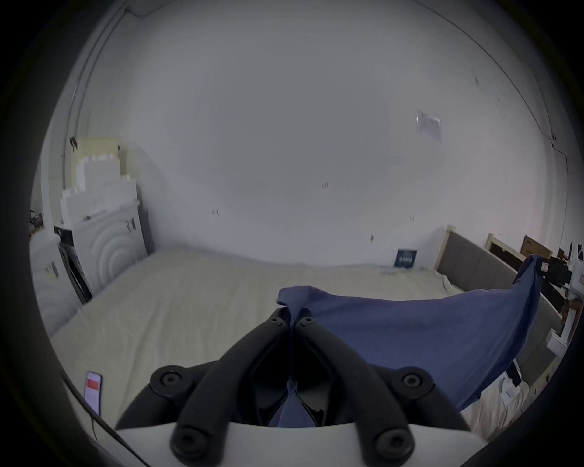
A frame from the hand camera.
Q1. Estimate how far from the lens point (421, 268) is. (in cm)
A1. ~99.1 cm.

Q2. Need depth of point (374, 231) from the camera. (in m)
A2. ~0.998 m.

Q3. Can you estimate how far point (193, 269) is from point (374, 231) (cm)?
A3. ~108.3 cm.

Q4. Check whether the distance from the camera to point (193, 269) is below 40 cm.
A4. No.

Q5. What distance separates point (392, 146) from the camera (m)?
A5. ~0.811 m.

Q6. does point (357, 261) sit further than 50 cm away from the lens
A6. Yes.

